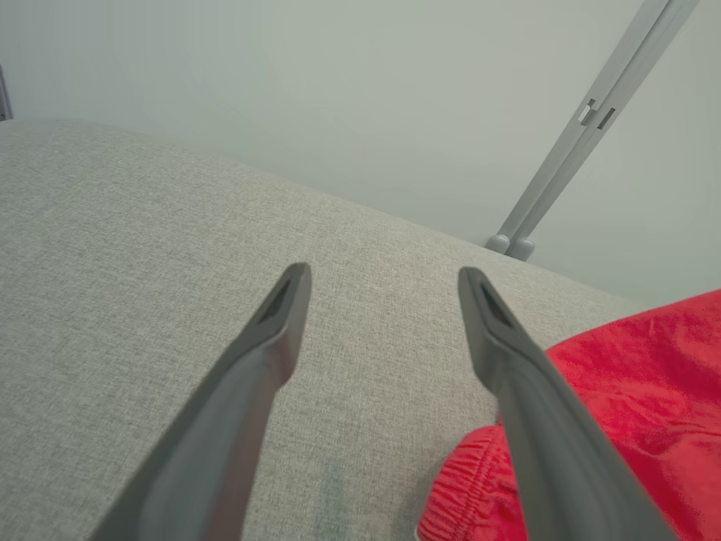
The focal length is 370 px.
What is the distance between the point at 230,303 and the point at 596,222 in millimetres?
670

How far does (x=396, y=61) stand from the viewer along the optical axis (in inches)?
20.09

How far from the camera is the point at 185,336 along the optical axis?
19.0 centimetres

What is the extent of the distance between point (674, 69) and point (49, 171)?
28.76 inches

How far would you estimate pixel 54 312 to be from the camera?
7.03 inches

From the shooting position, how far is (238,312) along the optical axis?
210 mm

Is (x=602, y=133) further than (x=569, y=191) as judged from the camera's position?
No

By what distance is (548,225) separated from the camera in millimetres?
660

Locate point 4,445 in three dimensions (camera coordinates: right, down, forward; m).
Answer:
(-0.136, 0.067, 0.137)

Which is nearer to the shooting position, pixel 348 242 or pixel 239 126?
pixel 348 242

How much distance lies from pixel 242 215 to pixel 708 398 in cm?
29.6

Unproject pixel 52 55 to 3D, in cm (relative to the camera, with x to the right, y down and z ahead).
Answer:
(-49.8, -34.8, 56.3)

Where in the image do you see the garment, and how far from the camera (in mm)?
(699, 391), 166 mm

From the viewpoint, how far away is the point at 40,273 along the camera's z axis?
192 millimetres

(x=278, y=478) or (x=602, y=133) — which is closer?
(x=278, y=478)

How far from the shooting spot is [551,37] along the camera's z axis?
1.530 ft

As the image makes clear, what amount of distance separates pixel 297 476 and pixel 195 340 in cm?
8.4

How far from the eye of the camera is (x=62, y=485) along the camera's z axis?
13.4 cm
